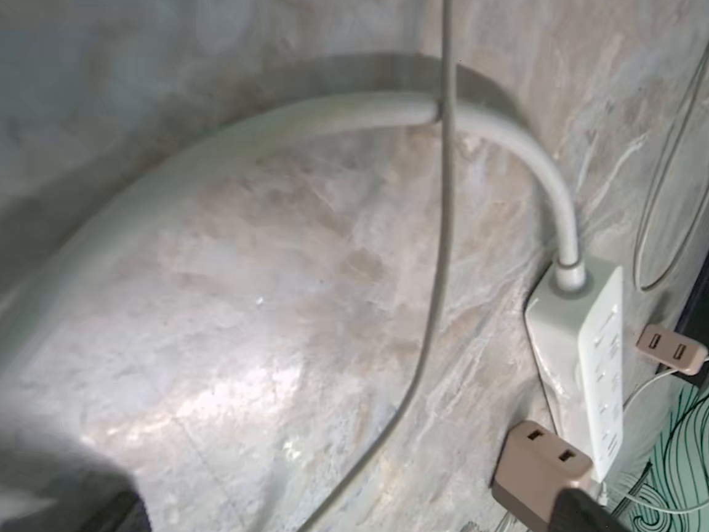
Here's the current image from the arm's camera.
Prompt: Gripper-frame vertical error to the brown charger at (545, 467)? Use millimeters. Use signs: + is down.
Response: 96

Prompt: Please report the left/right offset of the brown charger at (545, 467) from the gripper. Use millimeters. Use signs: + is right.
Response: 105

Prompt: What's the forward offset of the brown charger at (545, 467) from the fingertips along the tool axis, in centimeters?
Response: 9.0

